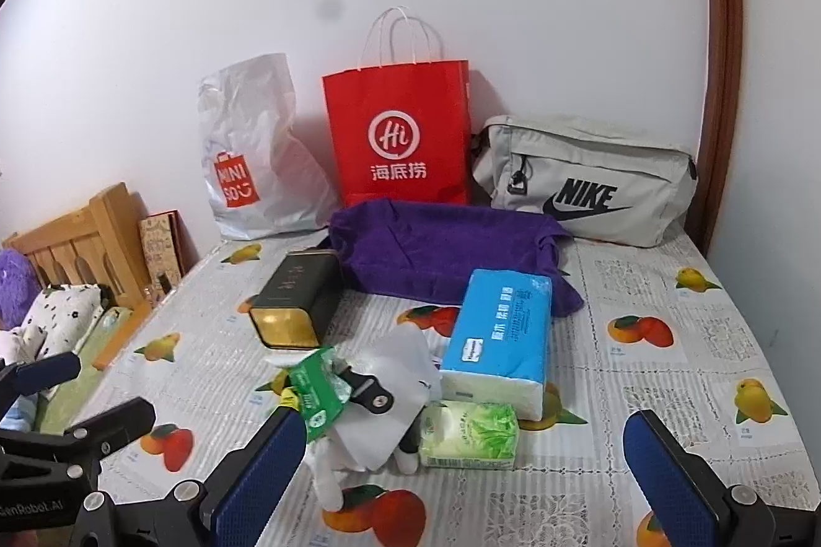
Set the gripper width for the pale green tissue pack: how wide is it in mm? 77
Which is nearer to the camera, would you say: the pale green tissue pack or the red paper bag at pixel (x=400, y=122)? pale green tissue pack
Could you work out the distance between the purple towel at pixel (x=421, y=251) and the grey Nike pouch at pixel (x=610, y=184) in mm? 308
